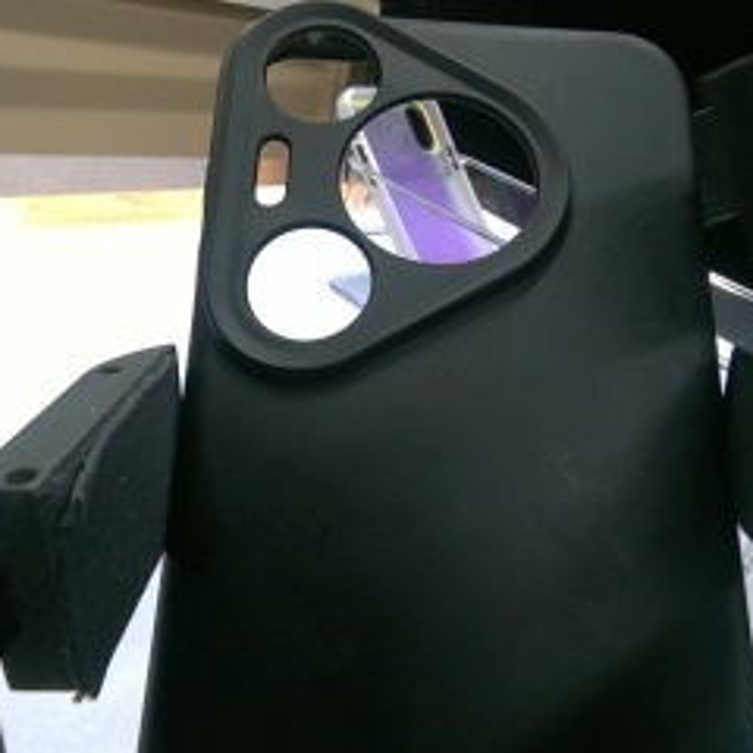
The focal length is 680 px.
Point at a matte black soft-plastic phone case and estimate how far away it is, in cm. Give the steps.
Location: (450, 572)
Edges: (189, 378), (716, 378)
Size in pixels = 716 - 189 = 527 px
Physical size: about 6.9 cm
Depth = focal length * physical size / size in pixels = 680 * 6.9 / 527 = 8.9 cm
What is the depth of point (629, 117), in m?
0.101
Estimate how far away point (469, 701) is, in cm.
7.9
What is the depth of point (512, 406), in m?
0.086
